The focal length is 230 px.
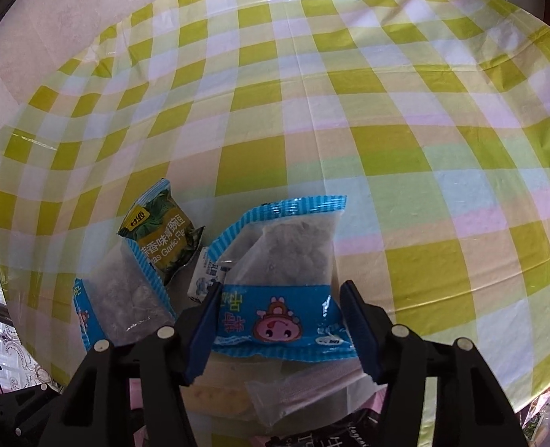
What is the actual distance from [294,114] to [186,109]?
14.4 centimetres

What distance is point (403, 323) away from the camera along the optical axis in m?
0.108

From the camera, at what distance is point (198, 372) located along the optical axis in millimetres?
67

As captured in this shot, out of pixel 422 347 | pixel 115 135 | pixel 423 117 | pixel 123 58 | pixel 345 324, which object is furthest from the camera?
pixel 123 58

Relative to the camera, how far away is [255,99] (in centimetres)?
22.9

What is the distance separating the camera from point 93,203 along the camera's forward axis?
22.0 cm

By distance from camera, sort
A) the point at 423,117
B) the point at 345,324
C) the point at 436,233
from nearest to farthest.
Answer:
the point at 345,324 → the point at 436,233 → the point at 423,117

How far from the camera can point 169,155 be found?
217mm

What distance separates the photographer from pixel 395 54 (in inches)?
8.57

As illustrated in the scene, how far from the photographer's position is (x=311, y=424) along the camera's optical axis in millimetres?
92

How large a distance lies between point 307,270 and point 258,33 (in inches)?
14.86

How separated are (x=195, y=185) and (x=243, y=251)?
0.338 ft

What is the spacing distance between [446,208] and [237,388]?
0.171 meters

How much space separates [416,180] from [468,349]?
0.127 meters

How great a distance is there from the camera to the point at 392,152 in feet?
0.529

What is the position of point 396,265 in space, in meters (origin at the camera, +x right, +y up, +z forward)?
(0.072, -0.025, 0.124)

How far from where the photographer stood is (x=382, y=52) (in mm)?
226

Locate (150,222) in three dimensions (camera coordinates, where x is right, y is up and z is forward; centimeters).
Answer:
(-7.9, 0.1, 13.5)

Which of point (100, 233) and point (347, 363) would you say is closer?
point (347, 363)

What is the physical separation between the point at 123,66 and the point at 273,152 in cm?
41.9

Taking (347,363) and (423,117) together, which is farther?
(423,117)

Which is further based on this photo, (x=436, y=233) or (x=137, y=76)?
(x=137, y=76)

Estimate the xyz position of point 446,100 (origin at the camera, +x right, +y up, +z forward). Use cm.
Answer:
(18.2, 13.5, 17.6)
